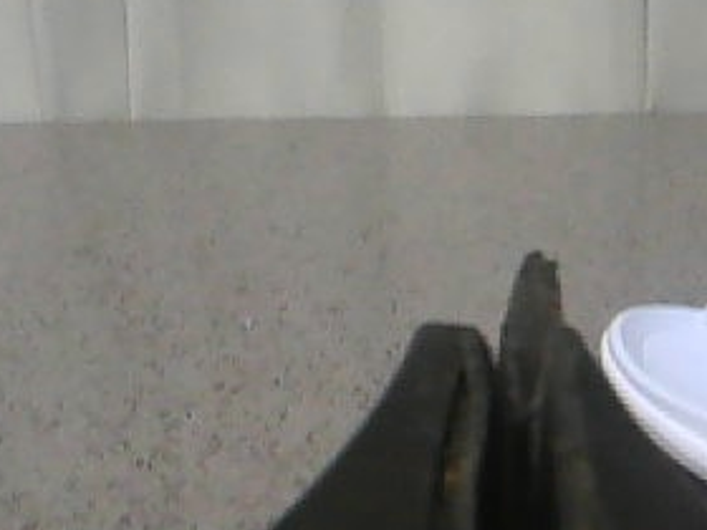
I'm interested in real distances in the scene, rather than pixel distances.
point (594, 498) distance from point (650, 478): 0.6cm
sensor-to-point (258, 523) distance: 34.2cm
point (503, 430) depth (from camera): 11.6cm
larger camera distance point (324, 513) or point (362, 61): point (362, 61)
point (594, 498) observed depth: 8.8cm
